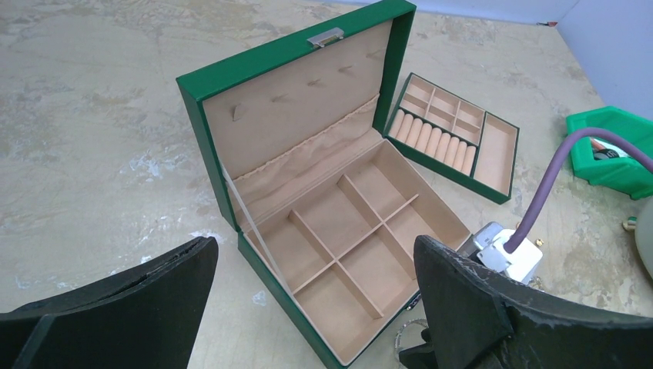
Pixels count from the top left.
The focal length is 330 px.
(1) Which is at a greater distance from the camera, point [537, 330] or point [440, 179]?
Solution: point [440, 179]
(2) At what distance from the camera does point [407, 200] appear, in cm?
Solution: 46.9
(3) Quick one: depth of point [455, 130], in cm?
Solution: 56.0
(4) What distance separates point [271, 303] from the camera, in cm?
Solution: 37.4
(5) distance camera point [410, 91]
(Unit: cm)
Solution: 57.2
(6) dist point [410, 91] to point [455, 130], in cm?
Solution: 10.2
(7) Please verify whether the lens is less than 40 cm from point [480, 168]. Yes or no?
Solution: no
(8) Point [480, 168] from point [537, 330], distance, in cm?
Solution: 52.2
